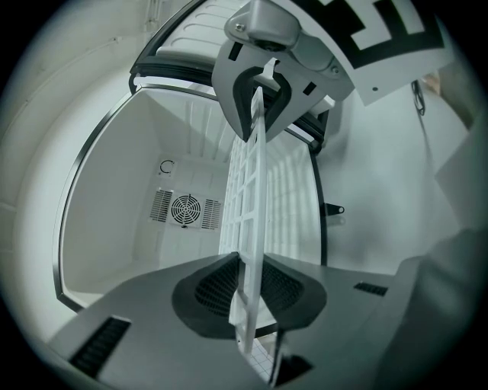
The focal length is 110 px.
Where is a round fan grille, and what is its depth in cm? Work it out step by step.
Location: (185, 207)
Edge pixels: (175, 220), (196, 199)
Size in pixels = √((196 - 175)² + (220 - 199)²) = 30 px
Physical size ≈ 8.1 cm
Distance = focal length · physical size / size in pixels = 110 · 8.1 / 30 = 29.7 cm
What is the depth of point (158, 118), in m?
0.204
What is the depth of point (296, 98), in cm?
6.8
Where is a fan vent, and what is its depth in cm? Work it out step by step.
Location: (210, 219)
Edge pixels: (210, 228), (213, 200)
Size in pixels = √((213 - 210)² + (228 - 200)²) = 28 px
Physical size ≈ 8.4 cm
Distance = focal length · physical size / size in pixels = 110 · 8.4 / 28 = 33.0 cm
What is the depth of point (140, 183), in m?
0.236
